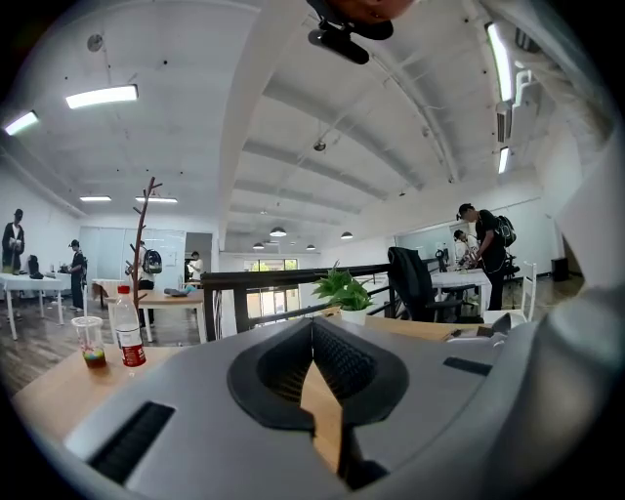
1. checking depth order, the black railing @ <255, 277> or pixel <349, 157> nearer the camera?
The black railing @ <255, 277>.
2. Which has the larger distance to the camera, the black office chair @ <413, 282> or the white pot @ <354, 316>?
The black office chair.
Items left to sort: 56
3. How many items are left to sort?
56 items
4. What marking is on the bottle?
A red label with white markings
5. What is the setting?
A bright indoor workspace with white walls, tables and a high ceiling.
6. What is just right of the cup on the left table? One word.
Bottle
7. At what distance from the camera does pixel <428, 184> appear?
4.11 m.
